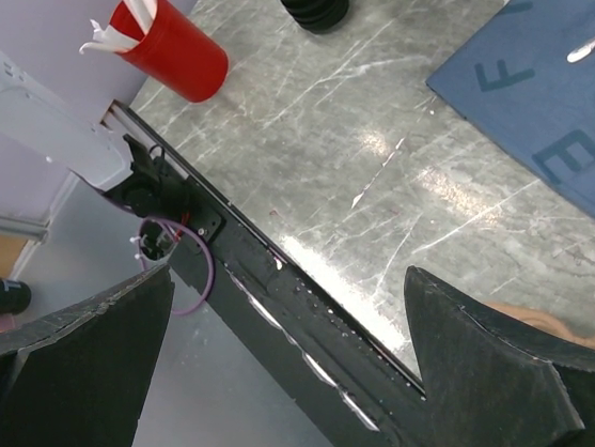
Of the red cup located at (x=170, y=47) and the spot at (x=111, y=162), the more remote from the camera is the red cup located at (x=170, y=47).
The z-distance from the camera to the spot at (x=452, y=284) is 45.9 cm.
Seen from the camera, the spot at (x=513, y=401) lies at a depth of 7.2 cm.
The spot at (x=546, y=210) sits 43.0 cm from the camera.
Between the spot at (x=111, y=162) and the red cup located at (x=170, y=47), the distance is 20.2 cm.
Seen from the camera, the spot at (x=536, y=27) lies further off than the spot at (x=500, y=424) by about 38.5 cm.
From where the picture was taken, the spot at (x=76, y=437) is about 8.9 cm away.
